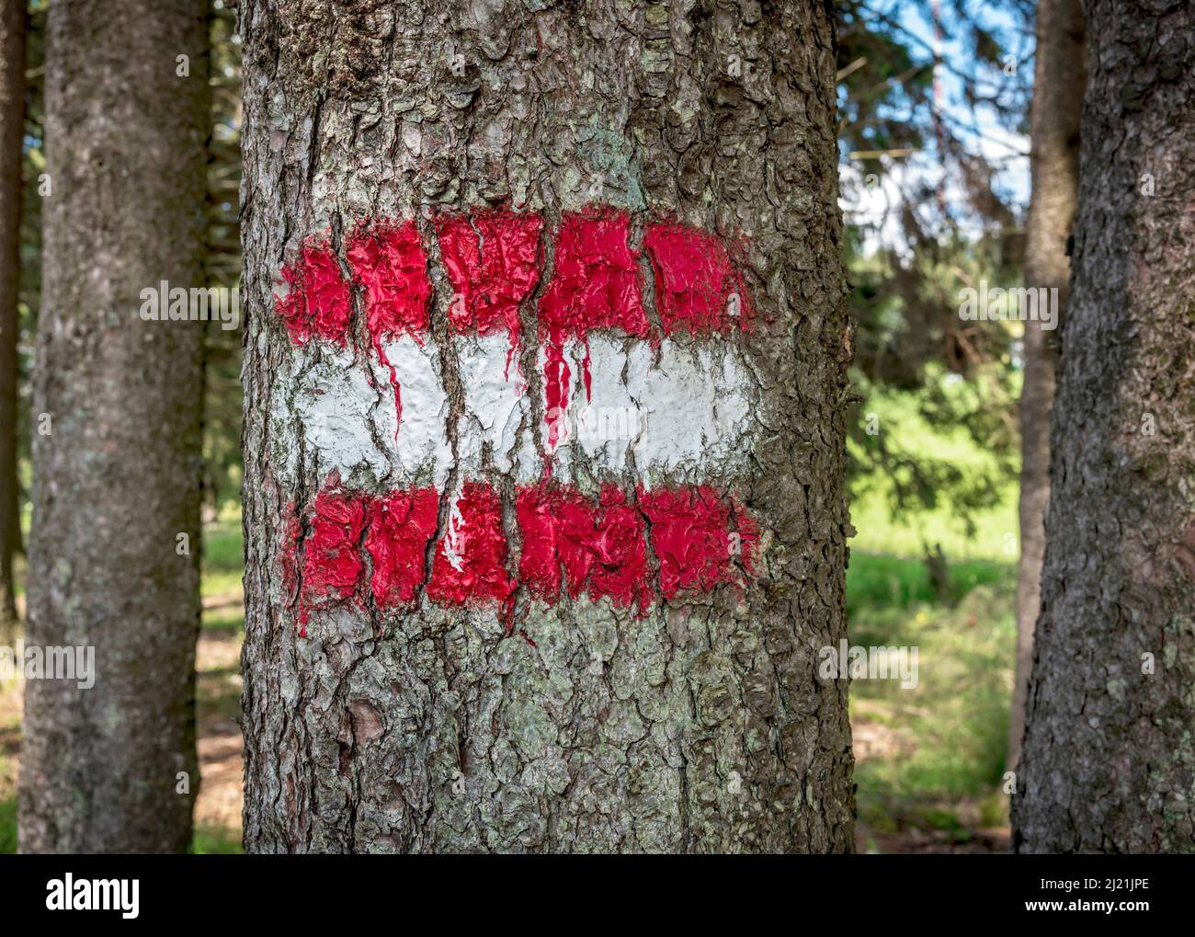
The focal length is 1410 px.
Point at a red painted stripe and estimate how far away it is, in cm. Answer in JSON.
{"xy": [512, 278], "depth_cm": 71.3}
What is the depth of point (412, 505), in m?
0.724
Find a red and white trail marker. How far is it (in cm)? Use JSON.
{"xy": [515, 416], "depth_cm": 71.5}
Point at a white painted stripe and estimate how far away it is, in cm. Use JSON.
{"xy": [602, 427], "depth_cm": 71.6}
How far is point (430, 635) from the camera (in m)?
0.724
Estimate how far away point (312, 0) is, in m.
0.735
